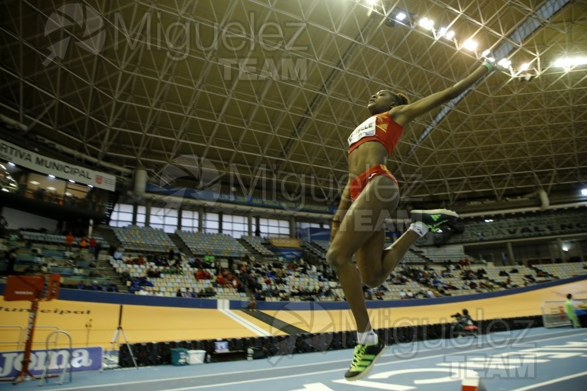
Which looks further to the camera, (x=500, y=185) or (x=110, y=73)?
(x=500, y=185)

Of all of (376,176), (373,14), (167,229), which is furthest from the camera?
(167,229)

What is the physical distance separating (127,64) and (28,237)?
383 inches

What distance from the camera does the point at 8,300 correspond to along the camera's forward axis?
704 centimetres

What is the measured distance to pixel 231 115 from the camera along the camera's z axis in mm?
24484

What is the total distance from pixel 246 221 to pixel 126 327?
19.2m

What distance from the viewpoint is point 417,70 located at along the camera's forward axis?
79.8 feet

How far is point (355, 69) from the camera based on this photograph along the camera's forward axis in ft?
78.2

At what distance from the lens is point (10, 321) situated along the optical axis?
1034 centimetres

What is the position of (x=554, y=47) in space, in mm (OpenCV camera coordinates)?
(17221, -9782, 23703)

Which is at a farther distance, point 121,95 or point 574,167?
point 574,167

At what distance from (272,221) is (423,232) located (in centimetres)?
2971

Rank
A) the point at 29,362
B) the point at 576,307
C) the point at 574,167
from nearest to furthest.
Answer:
the point at 29,362
the point at 576,307
the point at 574,167

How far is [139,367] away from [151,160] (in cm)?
1731

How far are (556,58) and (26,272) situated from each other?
3131 centimetres

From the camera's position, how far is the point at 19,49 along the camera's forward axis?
16.4 meters

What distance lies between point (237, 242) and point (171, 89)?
11596 mm

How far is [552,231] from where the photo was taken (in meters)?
35.5

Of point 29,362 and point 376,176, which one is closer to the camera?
point 376,176

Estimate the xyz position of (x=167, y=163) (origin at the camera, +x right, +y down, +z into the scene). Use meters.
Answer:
(-9.01, -2.31, 25.67)

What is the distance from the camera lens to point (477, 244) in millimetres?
36938

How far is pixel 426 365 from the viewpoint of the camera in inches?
280

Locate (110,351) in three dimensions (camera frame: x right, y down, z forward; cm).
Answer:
(-456, 389, 895)
